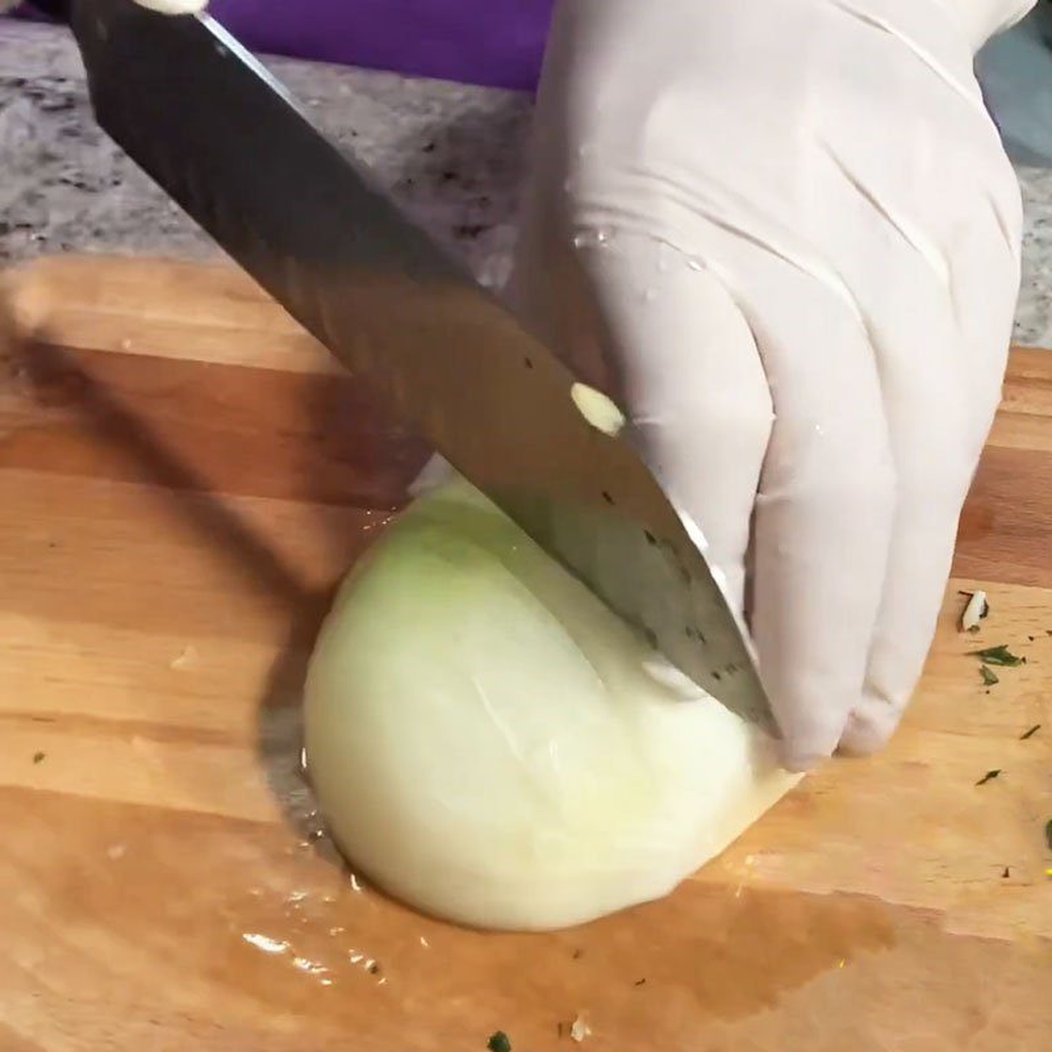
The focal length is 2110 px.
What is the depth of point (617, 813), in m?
0.37
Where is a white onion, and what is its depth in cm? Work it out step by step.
Position in the image: (512, 734)
Opposite edges: (334, 608), (697, 864)
Apparent size = √((697 - 334)² + (864 - 608)²) = 444 px
Real size ≈ 7.8 cm
Depth = focal length × real size / apparent size = 2110 × 7.8 / 444 = 37.1 cm
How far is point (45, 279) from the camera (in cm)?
46.5
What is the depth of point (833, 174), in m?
0.36
